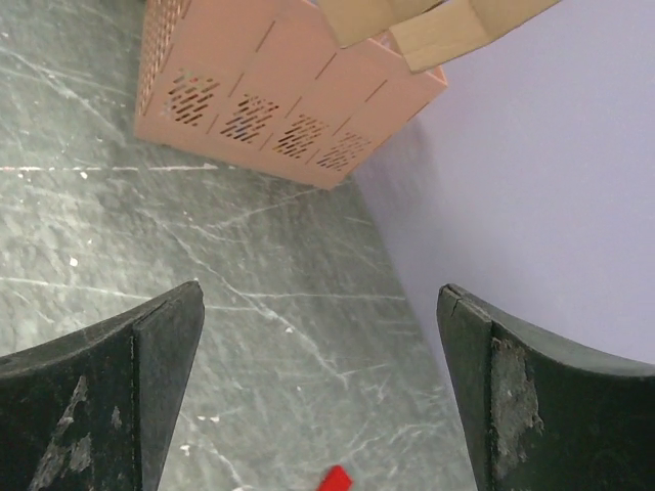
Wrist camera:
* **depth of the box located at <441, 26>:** 18.3 cm
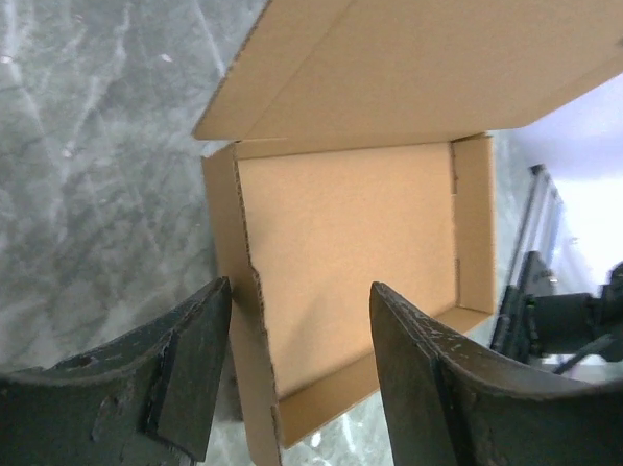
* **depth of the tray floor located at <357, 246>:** 24.6 cm
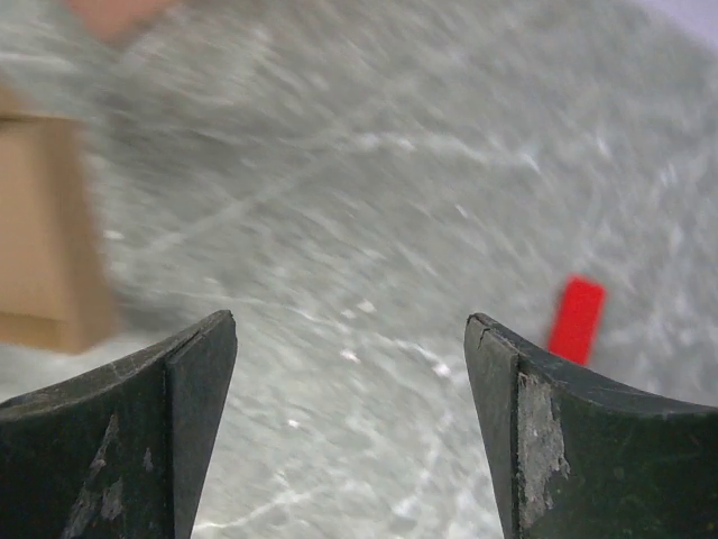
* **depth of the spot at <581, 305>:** 34.6 cm
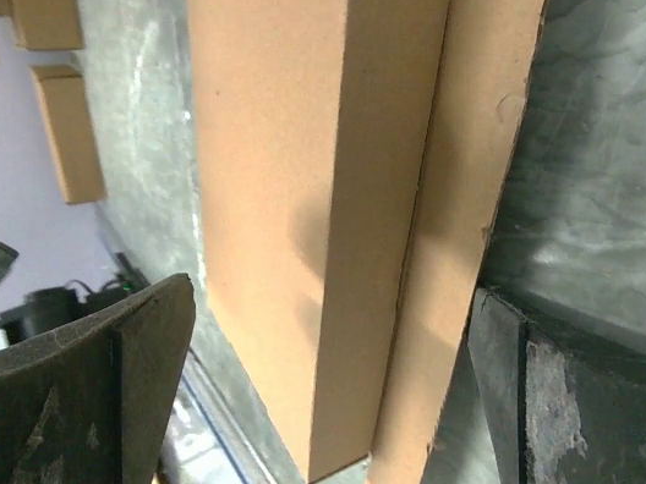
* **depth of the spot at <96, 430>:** 9.4 cm
